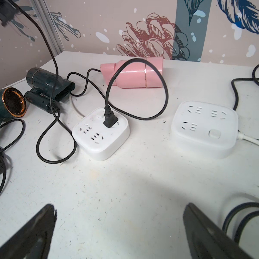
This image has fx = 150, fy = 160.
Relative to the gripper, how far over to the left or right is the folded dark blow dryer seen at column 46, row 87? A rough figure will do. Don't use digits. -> Left: twenty centimetres.
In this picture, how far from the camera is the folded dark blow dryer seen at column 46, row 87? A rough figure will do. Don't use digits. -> Thirty-nine centimetres.
